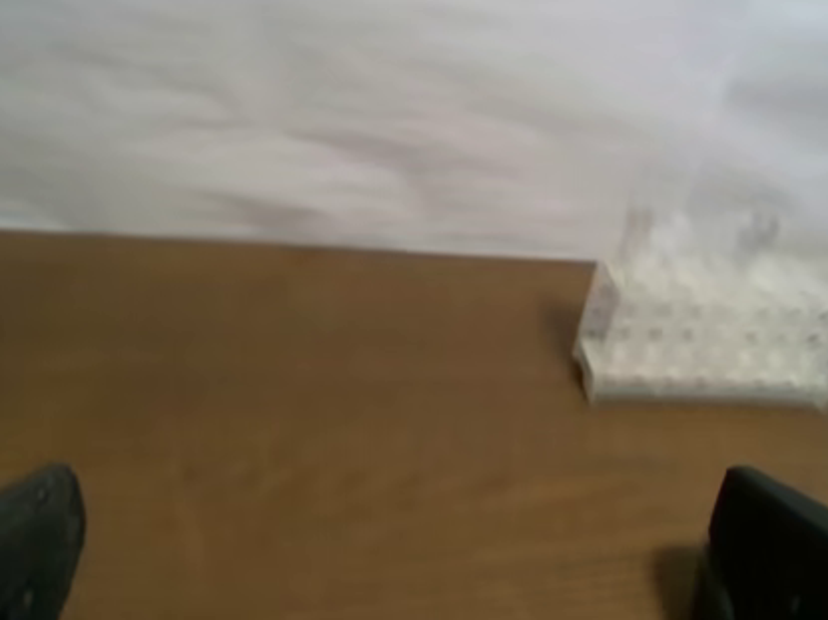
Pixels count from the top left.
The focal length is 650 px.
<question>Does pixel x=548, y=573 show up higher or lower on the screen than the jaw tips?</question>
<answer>lower</answer>
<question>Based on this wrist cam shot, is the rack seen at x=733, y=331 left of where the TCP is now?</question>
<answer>nope</answer>
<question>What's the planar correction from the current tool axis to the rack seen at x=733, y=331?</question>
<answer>right by 8.6 in, down by 6.1 in</answer>
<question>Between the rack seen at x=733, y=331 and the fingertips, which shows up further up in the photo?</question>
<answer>the rack seen at x=733, y=331</answer>
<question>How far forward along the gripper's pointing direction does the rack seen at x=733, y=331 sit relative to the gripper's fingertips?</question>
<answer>approx. 11.9 in</answer>
